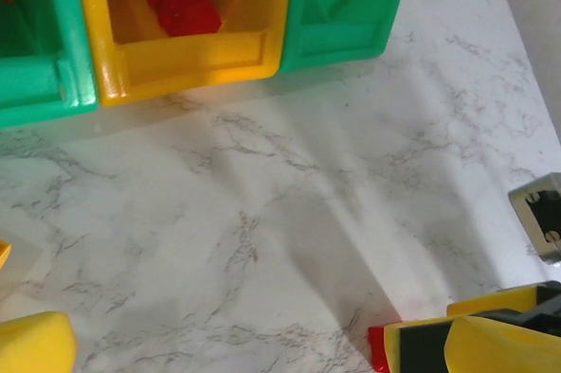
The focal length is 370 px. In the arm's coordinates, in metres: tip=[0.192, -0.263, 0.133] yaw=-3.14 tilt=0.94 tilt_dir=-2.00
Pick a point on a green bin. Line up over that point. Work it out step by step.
Green bin: at (31, 72)
Where the gripper would land: (145, 332)
Error right in the picture ≈ -0.071 m
Error up in the picture ≈ 0.107 m
Picture right, in the arm's axes = (cos(yaw), sin(yaw)) = (cos(-3.14), sin(-3.14)) = (-1.000, -0.002)
Picture up, in the arm's axes = (-sin(yaw), cos(yaw)) = (0.002, -1.000)
Move = error right × picture right + error up × picture up = -0.071 × (-1.000, -0.002) + 0.107 × (0.002, -1.000) = (0.071, -0.107) m
Goal = tip + move = (0.192, -0.263) + (0.071, -0.107) = (0.263, -0.370) m
Distance to move = √(0.071² + (-0.107)²) = 0.128 m
Lined up already (within 0.02 m)? 0.128 ≥ 0.02, so no
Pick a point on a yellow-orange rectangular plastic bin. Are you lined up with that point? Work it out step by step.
Yellow-orange rectangular plastic bin: at (140, 63)
Where the gripper would land: (145, 332)
Error right in the picture ≈ -0.026 m
Error up in the picture ≈ 0.130 m
Picture right, in the arm's axes = (cos(yaw), sin(yaw)) = (cos(-3.14), sin(-3.14)) = (-1.000, -0.002)
Picture up, in the arm's axes = (-sin(yaw), cos(yaw)) = (0.002, -1.000)
Move = error right × picture right + error up × picture up = -0.026 × (-1.000, -0.002) + 0.130 × (0.002, -1.000) = (0.026, -0.130) m
Goal = tip + move = (0.192, -0.263) + (0.026, -0.130) = (0.218, -0.393) m
Distance to move = √(0.026² + (-0.130)²) = 0.133 m
Lined up (within 0.02 m)? 0.133 ≥ 0.02, so no
